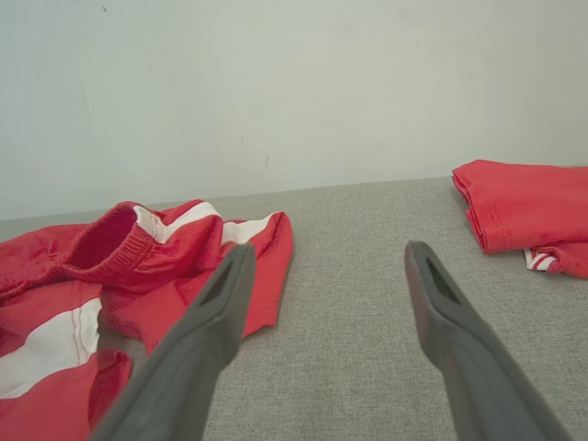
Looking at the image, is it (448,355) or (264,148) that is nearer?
(448,355)

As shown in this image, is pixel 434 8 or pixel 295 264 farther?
pixel 434 8

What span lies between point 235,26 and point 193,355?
22.20 inches

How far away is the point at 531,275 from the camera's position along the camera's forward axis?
24.6cm

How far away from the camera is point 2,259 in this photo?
0.300 m

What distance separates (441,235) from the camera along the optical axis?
1.018 ft

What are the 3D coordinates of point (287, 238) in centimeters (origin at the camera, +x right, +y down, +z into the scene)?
(-0.5, 1.6, 32.3)

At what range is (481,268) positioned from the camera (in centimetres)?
26.3

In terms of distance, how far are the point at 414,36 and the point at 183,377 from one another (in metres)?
0.561

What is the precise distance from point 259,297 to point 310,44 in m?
0.415

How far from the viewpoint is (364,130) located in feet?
1.903

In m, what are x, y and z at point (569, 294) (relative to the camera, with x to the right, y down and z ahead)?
(0.183, 0.048, 0.224)

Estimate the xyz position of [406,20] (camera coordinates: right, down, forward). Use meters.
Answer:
(0.154, -0.273, 0.510)

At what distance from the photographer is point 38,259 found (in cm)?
30.7

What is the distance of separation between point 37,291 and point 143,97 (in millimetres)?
420

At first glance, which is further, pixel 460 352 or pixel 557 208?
pixel 557 208

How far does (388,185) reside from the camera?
43.9 centimetres

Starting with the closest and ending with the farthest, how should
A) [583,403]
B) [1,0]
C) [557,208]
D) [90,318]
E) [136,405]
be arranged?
1. [136,405]
2. [583,403]
3. [90,318]
4. [557,208]
5. [1,0]

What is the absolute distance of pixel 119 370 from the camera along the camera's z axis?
24.1cm

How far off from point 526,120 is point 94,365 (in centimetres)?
60.4

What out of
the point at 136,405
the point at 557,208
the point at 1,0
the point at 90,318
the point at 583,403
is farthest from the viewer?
the point at 1,0

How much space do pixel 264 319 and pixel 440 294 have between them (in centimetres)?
17.7

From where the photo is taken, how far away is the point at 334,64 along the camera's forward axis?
550 mm
